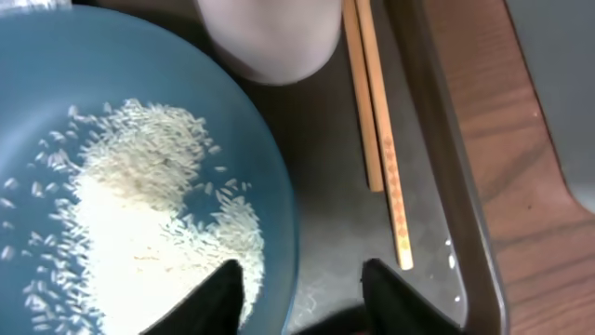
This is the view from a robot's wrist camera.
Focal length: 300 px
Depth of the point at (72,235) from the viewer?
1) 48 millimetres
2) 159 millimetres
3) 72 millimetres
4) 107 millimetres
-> 2) 159 millimetres
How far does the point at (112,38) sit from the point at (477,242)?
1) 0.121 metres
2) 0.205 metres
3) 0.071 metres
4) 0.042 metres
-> 2) 0.205 metres
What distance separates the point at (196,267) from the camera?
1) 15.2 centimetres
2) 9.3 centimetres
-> 1) 15.2 centimetres
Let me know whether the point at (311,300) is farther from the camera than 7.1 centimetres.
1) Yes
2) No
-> 1) Yes
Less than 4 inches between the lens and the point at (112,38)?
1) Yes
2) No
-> 2) No
